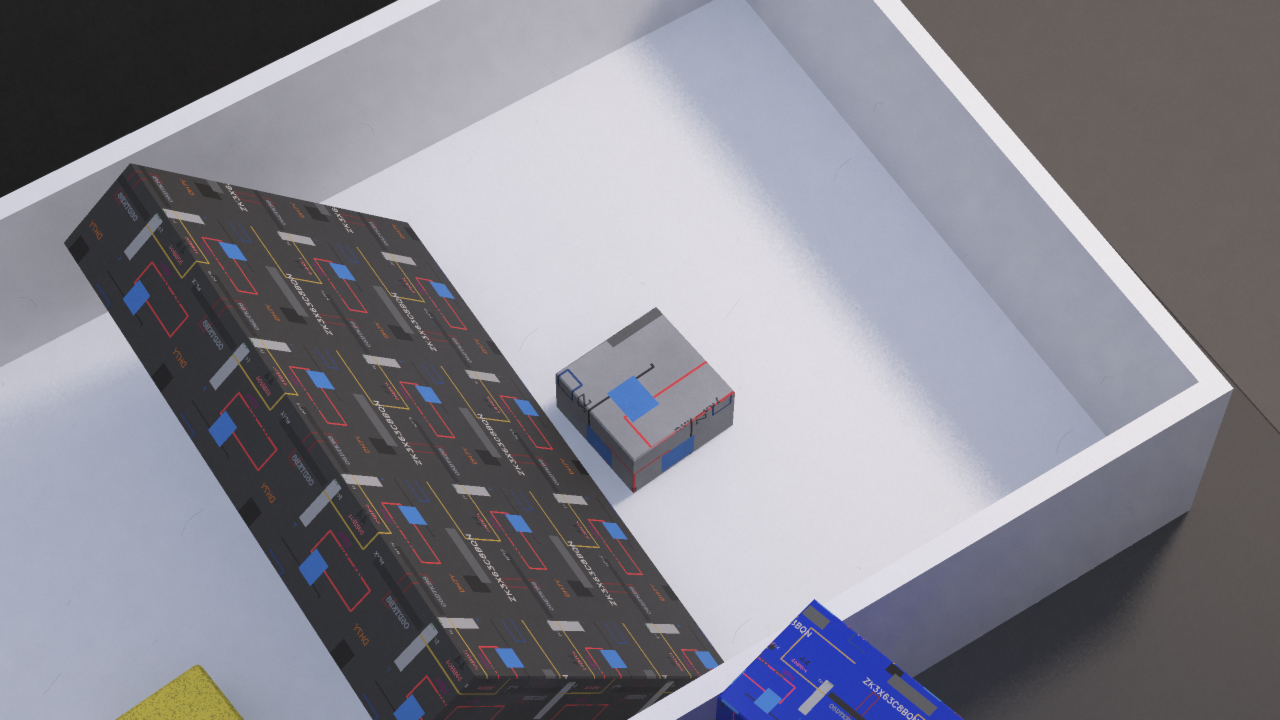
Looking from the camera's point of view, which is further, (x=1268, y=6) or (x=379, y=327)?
(x=1268, y=6)

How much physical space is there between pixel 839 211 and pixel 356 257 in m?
0.272

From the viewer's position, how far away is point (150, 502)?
57.67 inches

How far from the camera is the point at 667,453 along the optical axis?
57.49 inches

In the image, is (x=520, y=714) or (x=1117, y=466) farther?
(x=1117, y=466)

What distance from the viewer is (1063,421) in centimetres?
149.2

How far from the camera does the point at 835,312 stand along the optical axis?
1524 millimetres

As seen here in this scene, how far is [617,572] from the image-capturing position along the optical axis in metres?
1.377

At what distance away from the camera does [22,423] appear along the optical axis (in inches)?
58.55

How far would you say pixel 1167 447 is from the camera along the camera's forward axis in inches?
54.25

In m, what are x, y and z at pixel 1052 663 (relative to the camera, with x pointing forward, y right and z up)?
(1.427, 0.199, -0.146)

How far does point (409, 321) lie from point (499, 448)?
82 millimetres

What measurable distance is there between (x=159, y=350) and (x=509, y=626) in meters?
0.204

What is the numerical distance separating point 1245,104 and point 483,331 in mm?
1358

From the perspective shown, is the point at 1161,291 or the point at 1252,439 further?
the point at 1161,291

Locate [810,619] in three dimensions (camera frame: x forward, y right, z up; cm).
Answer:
(120.1, 6.9, -10.5)

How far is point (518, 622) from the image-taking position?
1270mm
